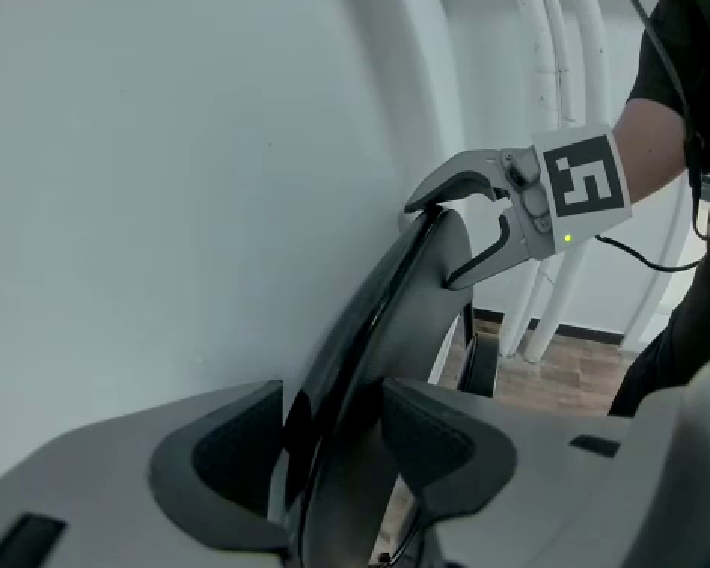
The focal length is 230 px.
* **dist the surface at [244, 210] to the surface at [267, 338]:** 7.6 centimetres
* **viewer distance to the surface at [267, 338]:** 13.1 centimetres
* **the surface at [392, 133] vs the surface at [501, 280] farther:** the surface at [501, 280]
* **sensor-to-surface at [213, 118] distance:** 7.7 centimetres
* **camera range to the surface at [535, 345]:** 98.8 centimetres
